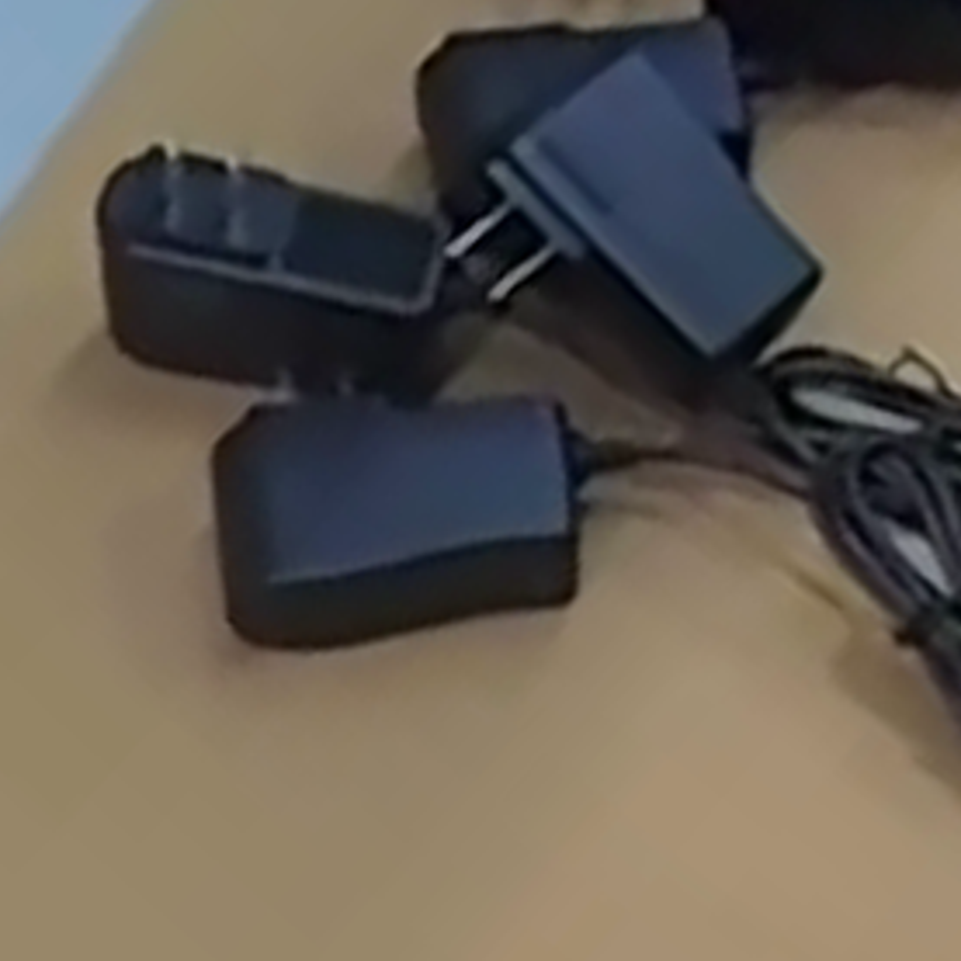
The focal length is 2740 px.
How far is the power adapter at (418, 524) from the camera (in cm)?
56.5
